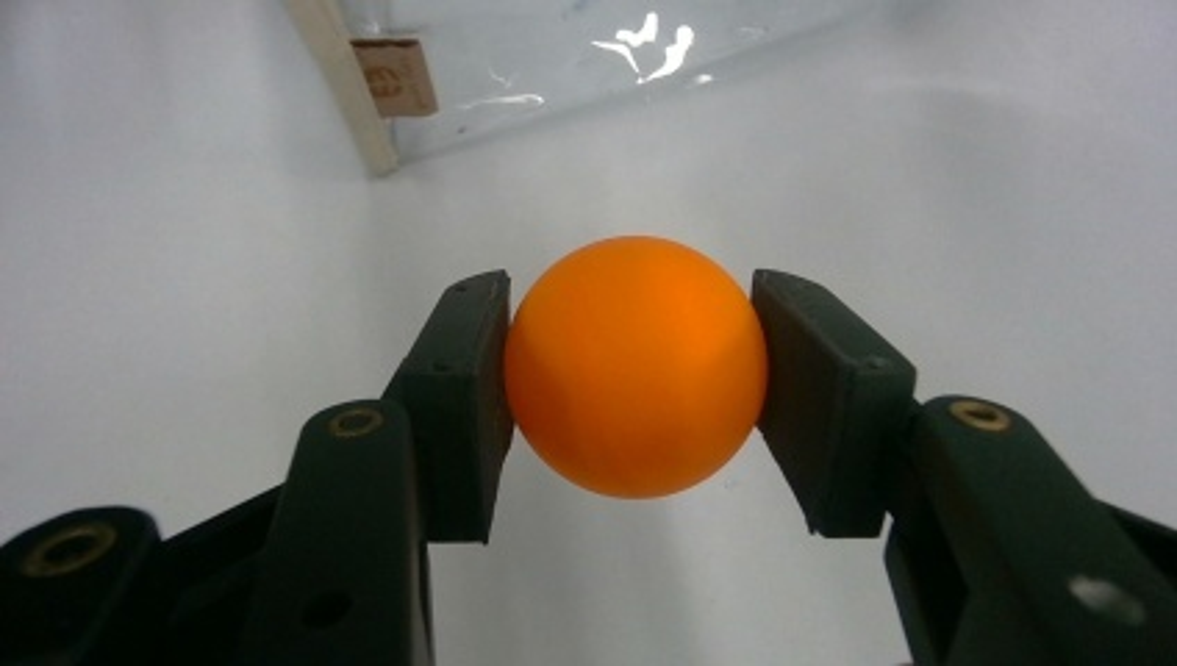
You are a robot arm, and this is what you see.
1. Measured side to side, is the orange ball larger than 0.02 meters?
Yes
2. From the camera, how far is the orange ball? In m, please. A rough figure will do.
~0.08 meters
